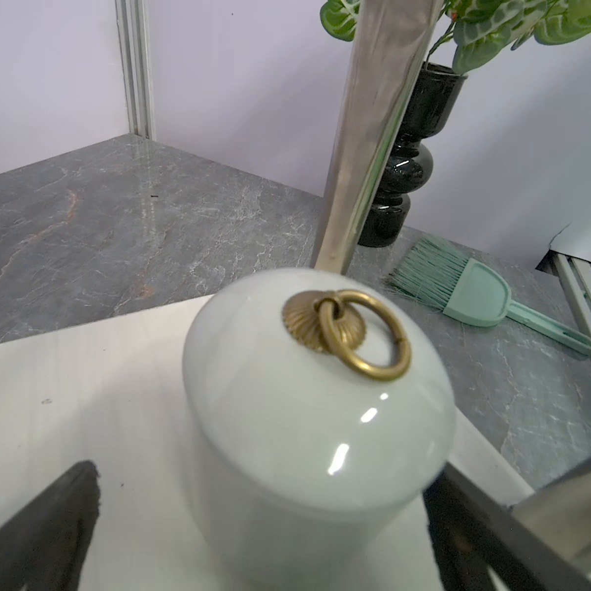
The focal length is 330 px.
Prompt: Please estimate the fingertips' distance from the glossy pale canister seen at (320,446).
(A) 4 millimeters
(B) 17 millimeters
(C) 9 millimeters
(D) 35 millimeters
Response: D

